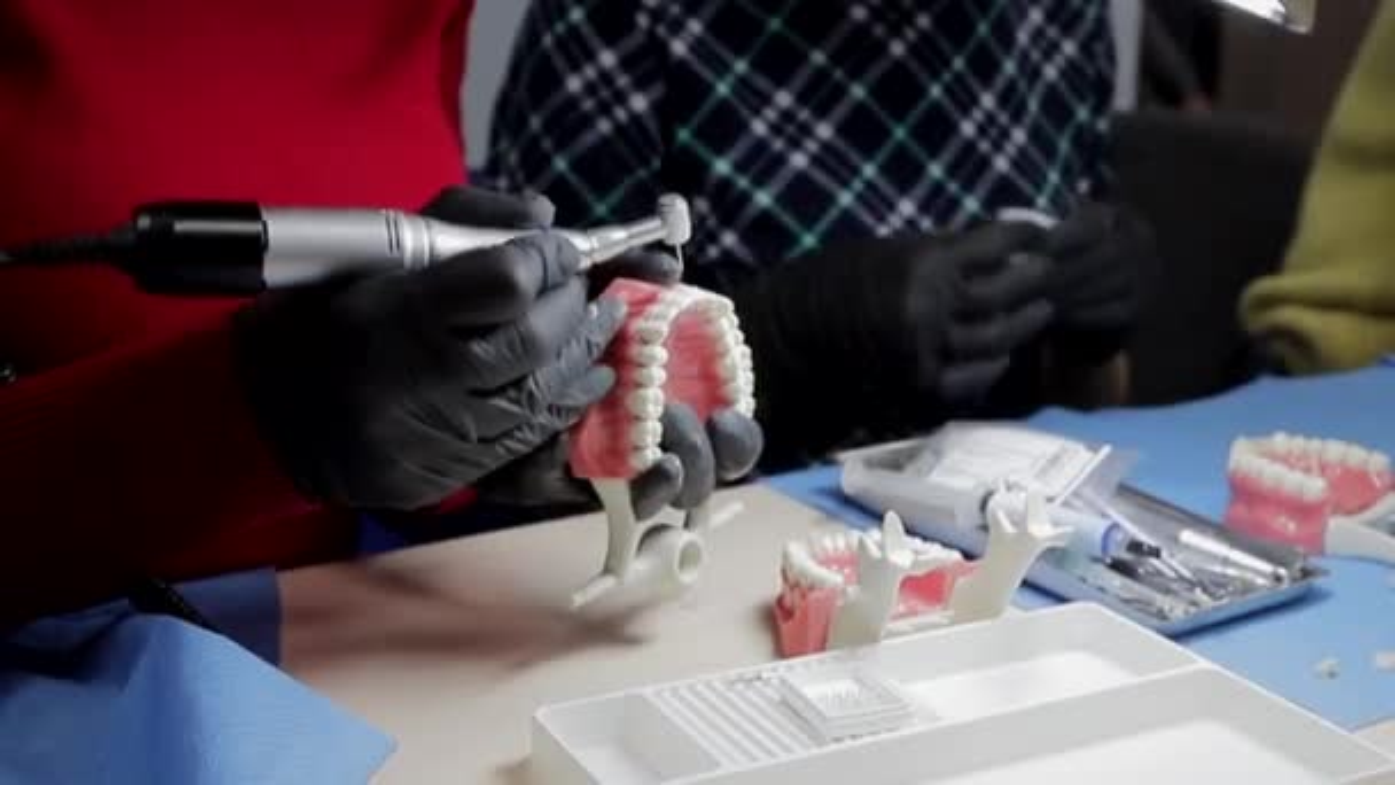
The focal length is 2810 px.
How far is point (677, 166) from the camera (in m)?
1.297
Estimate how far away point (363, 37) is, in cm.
110.6
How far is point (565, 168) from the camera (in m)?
1.295
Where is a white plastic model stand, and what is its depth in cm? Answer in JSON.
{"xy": [648, 547], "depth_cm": 93.6}
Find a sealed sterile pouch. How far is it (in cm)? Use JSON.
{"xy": [1084, 499], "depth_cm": 100.7}
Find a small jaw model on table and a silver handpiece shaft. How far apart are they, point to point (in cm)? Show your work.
Small jaw model on table: at (902, 581), depth ≈ 91.7 cm
Silver handpiece shaft: at (423, 242), depth ≈ 84.7 cm
Offset across the image ≈ 18.4 cm
Depth offset = 91.7 - 84.7 = 7.0 cm
Straight-line distance = sqrt(offset across the image^2 + depth offset^2) = sqrt(18.4^2 + 7.0^2) = 19.7 cm
